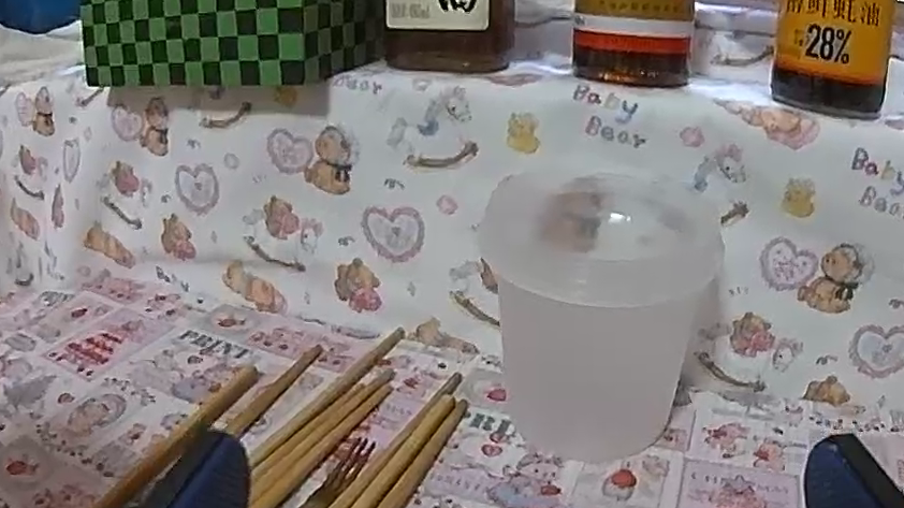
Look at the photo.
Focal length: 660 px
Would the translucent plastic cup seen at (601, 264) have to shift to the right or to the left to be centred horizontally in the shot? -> left
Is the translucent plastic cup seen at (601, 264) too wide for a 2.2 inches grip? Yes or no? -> Yes.
